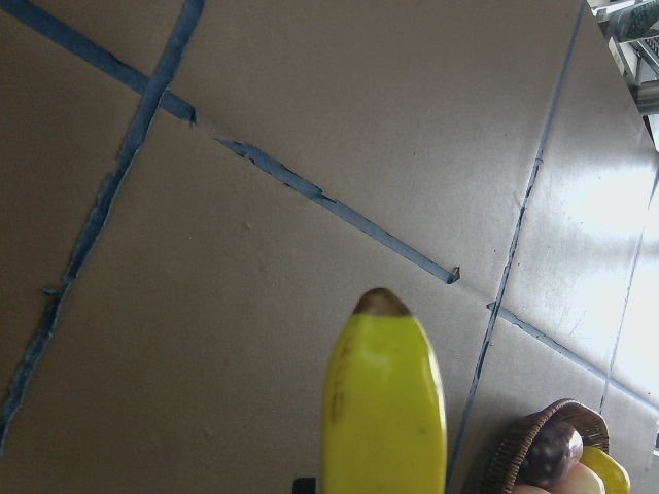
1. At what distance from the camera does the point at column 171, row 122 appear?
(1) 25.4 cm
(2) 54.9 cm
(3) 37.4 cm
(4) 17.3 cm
1
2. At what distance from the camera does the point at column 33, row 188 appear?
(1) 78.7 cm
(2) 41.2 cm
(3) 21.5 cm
3
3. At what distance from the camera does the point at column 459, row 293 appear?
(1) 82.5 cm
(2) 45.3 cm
2
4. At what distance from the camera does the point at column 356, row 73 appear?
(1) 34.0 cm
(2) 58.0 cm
1
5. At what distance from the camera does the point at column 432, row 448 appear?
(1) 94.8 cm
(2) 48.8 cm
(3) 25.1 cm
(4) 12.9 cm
4
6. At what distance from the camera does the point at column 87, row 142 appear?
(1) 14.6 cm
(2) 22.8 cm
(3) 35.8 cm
2
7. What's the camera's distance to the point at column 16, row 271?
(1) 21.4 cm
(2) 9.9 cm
1
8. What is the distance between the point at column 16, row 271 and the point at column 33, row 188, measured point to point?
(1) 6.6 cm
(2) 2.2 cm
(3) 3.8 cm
3
